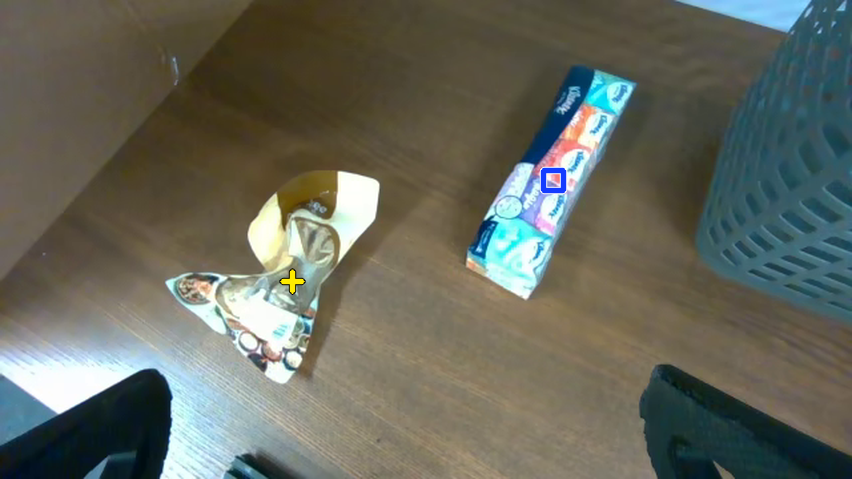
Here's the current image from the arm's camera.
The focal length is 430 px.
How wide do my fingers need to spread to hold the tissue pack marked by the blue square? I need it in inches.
2.5

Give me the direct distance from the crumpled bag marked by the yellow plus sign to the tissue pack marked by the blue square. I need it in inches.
10.8

